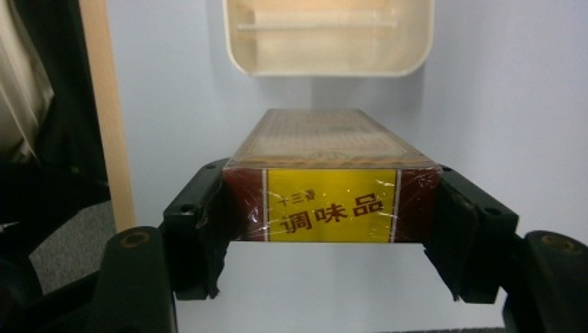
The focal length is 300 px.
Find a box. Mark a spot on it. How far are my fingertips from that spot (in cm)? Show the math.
Where the fingertips would meet: at (317, 183), depth ~ 11.2 cm
Box: at (327, 179), depth ~ 8.1 cm
Ahead = object depth - fingertip depth = 8.1 - 11.2 = -3.1 cm
Right of the fingertips ~ 0.0 cm
Down from the fingertips ~ -0.3 cm
Total distance = sqrt(ahead**2 + right**2 + down**2) = sqrt((-3.1)**2 + 0.0**2 + (-0.3)**2) = 3.1 cm
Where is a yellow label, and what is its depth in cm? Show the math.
Pixel: (329, 204)
Edges: (268, 206), (393, 206)
Span in the image = 393 - 268 = 125 px
True span ~ 3.5 cm
Distance = focal length * true span / span in the image = 300 * 3.5 / 125 = 8.4 cm
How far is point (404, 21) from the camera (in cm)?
22.5
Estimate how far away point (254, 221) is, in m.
0.09
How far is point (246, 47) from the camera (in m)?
0.27
